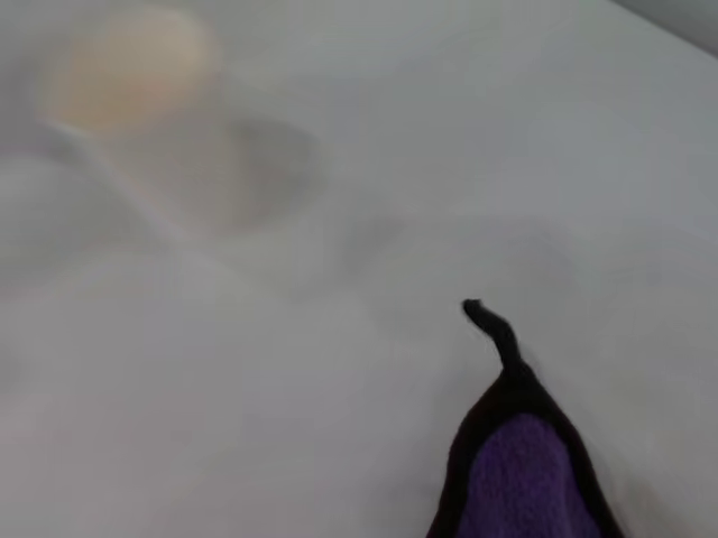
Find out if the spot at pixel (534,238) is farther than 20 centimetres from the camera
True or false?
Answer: true
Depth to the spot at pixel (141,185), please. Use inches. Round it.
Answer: 13 inches
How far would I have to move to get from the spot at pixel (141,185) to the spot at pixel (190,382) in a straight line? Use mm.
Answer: 97 millimetres
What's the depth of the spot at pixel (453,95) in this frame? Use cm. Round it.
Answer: 38 centimetres
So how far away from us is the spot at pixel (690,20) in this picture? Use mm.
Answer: 381 millimetres
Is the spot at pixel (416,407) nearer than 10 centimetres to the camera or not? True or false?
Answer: false
